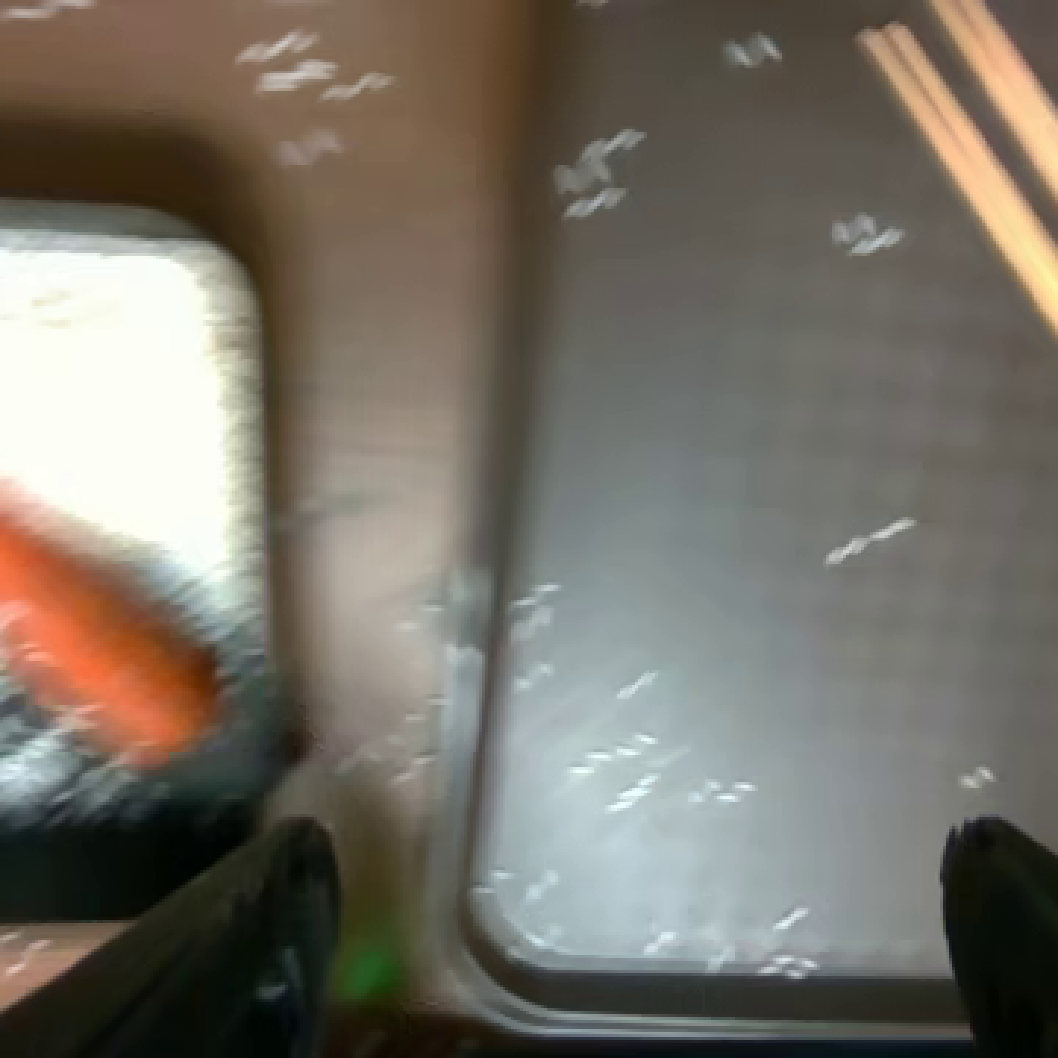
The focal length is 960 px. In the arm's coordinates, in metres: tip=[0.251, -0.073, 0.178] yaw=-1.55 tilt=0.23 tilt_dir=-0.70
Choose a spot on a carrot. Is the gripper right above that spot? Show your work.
Carrot: at (107, 665)
Where the gripper would land: (546, 466)
Offset right in the picture ~ -0.117 m
Offset up in the picture ~ -0.048 m
Picture right, in the arm's axes = (cos(yaw), sin(yaw)) = (cos(-1.55), sin(-1.55)) = (0.021, -1.000)
Picture up, in the arm's axes = (-sin(yaw), cos(yaw)) = (1.000, 0.021)
Move = offset right * picture right + offset up * picture up = -0.117 * (0.021, -1.000) + (-0.048) * (1.000, 0.021) = (-0.050, 0.116) m
Goal = tip + move = (0.251, -0.073) + (-0.050, 0.116) = (0.201, 0.043) m
Length of the move = sqrt((-0.050)**2 + 0.116**2) = 0.126 m
Lined up (within 0.02 m)? 0.126 >= 0.02, so no
